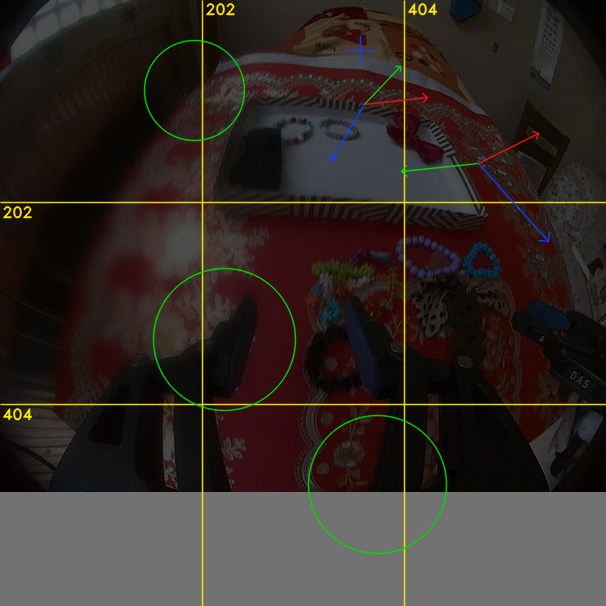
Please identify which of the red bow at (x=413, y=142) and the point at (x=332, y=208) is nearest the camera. Looks like the point at (x=332, y=208).
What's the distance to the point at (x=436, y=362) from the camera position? That's 70mm.
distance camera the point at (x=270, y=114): Depth: 350mm.
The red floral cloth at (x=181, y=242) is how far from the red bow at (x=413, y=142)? Around 357mm.
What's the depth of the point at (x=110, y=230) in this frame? About 233mm from the camera.
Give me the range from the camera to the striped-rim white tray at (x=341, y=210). I'd say 232mm.
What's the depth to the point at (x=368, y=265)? It's about 223mm away.
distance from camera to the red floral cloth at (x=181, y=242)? Around 230mm.
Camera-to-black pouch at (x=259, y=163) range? It's roughly 244mm from the lens.
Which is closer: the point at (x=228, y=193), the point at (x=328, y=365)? That's the point at (x=328, y=365).
